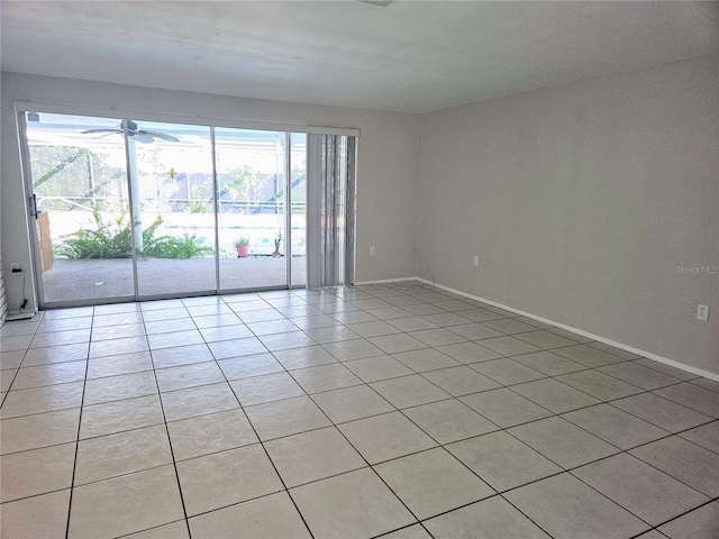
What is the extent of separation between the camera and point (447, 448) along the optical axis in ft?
7.28

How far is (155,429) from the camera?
2.34 metres

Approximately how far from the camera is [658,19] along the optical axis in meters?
2.41

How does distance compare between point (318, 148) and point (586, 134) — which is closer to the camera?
point (586, 134)

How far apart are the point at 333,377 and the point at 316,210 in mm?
2937

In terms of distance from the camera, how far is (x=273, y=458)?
6.91 feet

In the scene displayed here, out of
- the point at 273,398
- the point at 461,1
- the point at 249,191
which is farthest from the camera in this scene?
the point at 249,191

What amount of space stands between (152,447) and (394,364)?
5.57 feet

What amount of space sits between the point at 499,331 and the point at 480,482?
2268mm

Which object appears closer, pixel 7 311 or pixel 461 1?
pixel 461 1

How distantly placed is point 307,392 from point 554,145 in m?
3.19

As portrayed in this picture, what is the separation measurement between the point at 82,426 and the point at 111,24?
2.34 meters

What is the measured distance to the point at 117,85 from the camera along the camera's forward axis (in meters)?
4.34

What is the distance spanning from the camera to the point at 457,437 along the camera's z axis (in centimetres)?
232

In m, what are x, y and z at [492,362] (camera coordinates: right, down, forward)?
(1.01, 0.71, 3.35)

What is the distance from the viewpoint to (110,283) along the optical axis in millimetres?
5719

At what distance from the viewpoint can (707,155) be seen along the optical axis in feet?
9.91

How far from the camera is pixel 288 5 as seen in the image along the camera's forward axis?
7.64ft

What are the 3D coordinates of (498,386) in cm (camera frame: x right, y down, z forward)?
(92, 78, 293)

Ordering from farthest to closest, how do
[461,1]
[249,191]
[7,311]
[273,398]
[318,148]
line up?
[249,191], [318,148], [7,311], [273,398], [461,1]

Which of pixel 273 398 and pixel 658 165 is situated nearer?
pixel 273 398

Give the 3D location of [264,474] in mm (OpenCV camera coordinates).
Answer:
(-430, 928, 1991)

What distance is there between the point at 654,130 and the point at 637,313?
4.64ft
